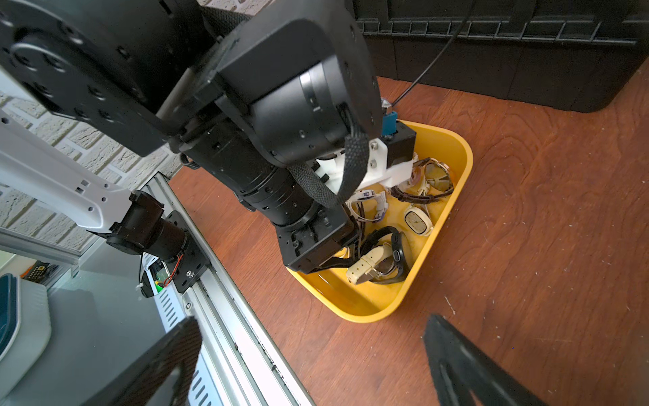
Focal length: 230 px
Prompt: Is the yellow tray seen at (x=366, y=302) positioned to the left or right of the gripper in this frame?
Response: right

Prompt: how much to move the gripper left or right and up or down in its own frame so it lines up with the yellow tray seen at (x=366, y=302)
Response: 6.1 centimeters to the right; 14.3 centimeters down

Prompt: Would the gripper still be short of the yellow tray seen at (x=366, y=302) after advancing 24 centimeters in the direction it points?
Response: no

